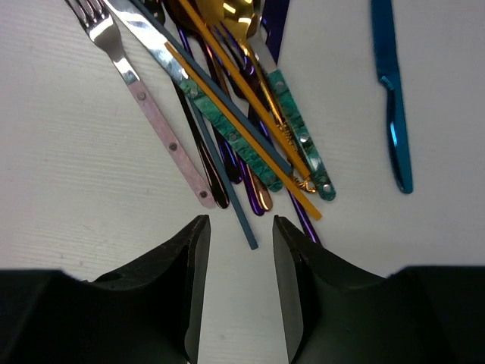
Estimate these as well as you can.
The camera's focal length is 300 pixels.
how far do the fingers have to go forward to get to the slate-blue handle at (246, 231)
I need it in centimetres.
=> Looks like 5.2 cm.
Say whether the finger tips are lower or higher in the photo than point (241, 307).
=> In the photo, the finger tips appear higher than point (241, 307).
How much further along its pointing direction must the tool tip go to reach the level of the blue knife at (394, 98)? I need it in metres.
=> 0.135 m.
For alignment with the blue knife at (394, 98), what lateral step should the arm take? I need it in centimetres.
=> From here, 12.9 cm right.
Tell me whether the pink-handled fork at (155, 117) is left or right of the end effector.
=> Left, that's it.
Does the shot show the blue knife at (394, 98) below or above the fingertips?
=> In the shot, the blue knife at (394, 98) is above the fingertips.
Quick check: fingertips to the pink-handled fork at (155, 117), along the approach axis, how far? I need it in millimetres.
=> 113 mm along the approach axis.
